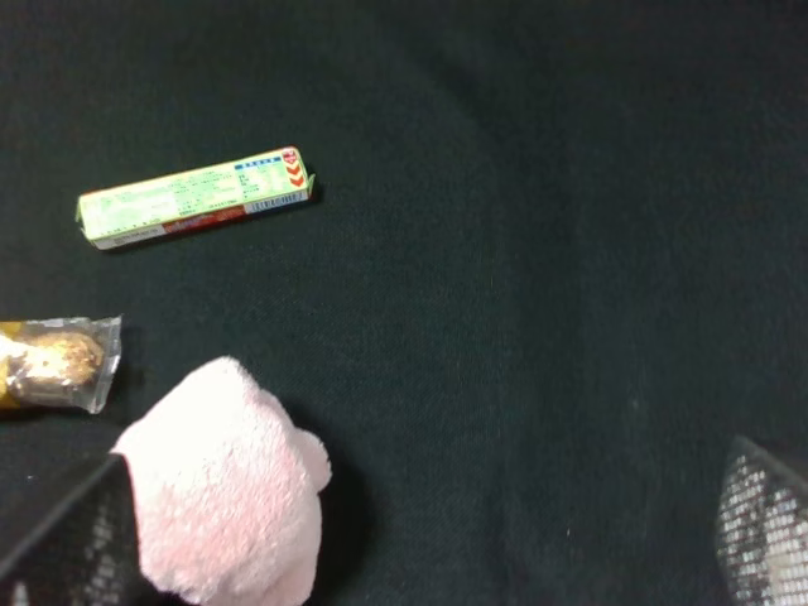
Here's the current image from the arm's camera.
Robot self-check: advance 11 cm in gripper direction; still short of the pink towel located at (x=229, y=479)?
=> yes
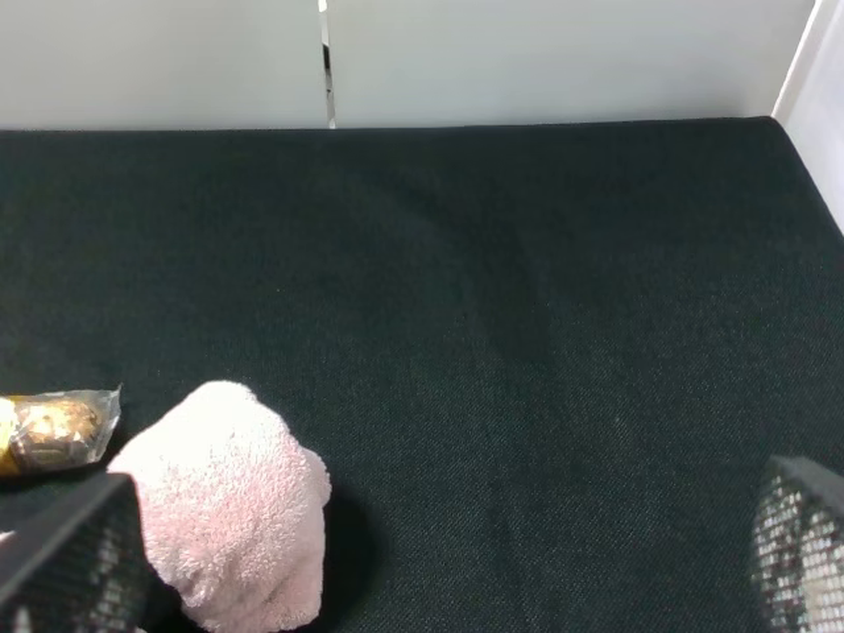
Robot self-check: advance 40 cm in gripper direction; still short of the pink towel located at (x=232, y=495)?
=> no
